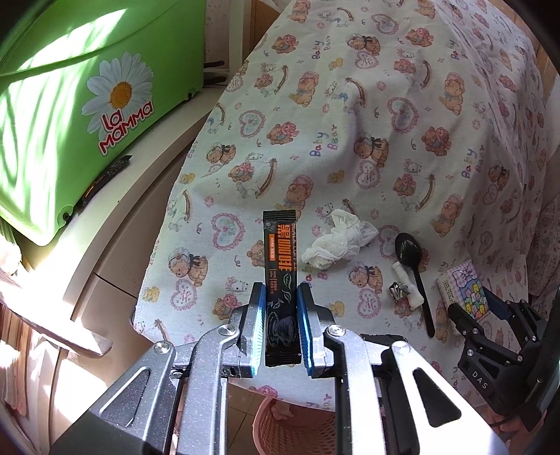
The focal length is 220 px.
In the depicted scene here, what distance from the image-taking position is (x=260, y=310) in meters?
0.097

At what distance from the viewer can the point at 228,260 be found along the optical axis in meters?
0.193

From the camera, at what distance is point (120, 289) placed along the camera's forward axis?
0.235 m

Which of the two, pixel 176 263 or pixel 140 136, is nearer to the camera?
pixel 176 263

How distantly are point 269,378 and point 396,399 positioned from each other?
0.406ft

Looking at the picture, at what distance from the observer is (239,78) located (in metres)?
0.221

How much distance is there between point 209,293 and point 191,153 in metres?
0.167

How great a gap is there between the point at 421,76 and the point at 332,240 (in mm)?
200

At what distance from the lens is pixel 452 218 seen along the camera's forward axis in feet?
0.561

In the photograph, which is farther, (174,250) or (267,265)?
(174,250)

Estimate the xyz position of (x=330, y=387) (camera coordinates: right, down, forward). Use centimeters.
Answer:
(4.3, 12.8, 14.2)

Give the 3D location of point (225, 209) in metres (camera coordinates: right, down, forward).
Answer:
(-0.052, -0.024, 0.207)

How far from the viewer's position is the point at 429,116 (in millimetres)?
148

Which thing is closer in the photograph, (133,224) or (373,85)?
(373,85)

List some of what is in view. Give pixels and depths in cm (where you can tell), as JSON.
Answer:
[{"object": "pink basket", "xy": [294, 427]}, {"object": "black coffee sachet", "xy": [281, 280], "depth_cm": 12.5}]

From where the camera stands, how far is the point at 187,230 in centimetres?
19.1

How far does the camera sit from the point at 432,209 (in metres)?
0.181

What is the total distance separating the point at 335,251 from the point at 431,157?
138mm
